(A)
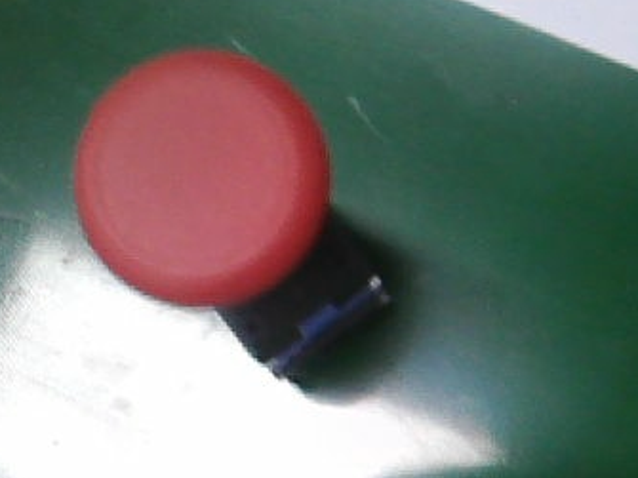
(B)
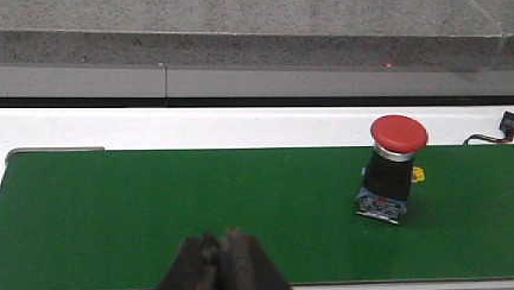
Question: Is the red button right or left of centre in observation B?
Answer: right

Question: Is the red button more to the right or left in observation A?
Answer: left

